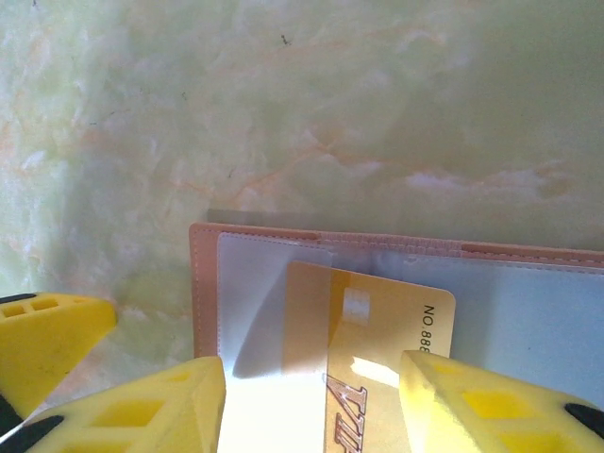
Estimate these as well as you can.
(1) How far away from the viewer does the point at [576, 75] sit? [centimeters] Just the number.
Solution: 9.0
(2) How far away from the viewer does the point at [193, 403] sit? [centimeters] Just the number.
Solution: 7.2
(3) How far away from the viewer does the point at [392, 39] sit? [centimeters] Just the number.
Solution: 11.2
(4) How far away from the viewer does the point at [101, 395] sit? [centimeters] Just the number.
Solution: 7.1
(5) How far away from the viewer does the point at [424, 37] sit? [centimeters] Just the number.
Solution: 10.7
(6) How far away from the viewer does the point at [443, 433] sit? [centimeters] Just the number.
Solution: 6.6
